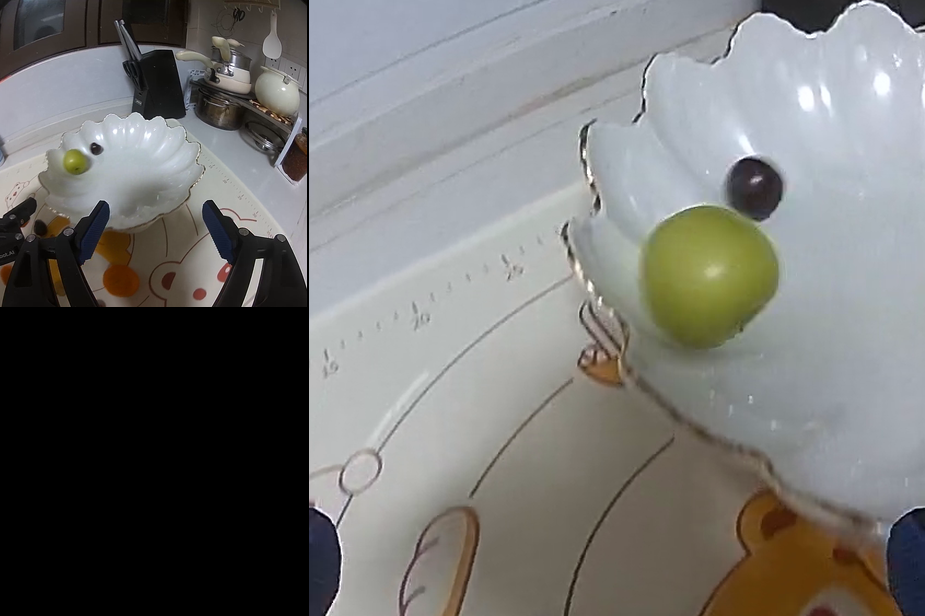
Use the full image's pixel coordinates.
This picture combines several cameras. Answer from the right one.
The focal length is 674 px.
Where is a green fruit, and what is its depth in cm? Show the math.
Pixel: (712, 278)
Opposite edges: (656, 227), (750, 321)
Size in pixels = sqrt((750 - 656)^2 + (321 - 227)^2) = 133 px
Physical size ≈ 4.8 cm
Depth = focal length * physical size / size in pixels = 674 * 4.8 / 133 = 24.3 cm
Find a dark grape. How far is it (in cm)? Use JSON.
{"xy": [753, 187], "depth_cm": 29.0}
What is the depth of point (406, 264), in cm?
33.5
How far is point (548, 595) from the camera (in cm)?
21.1
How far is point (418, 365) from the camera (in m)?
0.288
